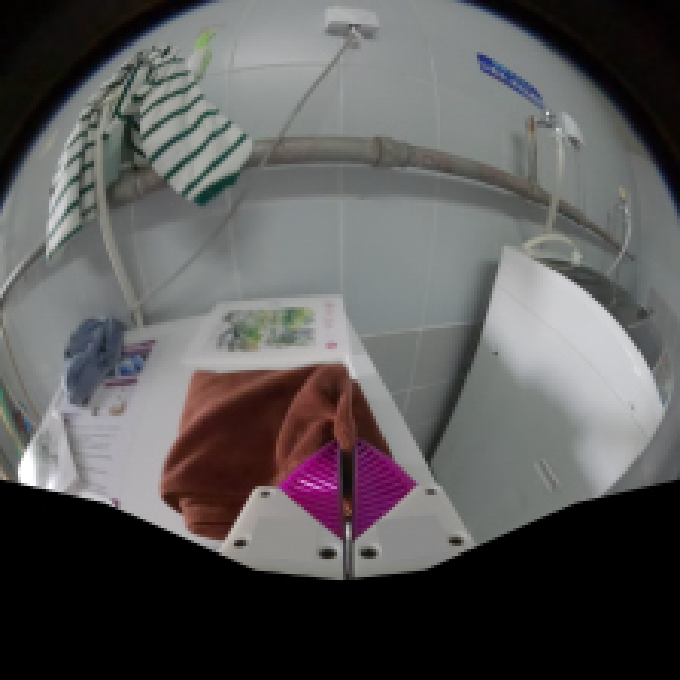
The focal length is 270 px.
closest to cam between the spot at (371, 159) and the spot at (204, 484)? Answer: spot at (204, 484)
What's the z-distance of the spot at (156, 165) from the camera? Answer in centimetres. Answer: 19.0
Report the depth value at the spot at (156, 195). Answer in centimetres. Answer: 32.8
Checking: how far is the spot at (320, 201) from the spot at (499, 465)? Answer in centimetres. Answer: 68.4
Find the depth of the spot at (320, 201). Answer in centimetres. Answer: 42.2
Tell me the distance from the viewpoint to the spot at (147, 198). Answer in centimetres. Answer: 32.3
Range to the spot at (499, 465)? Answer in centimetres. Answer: 49.1
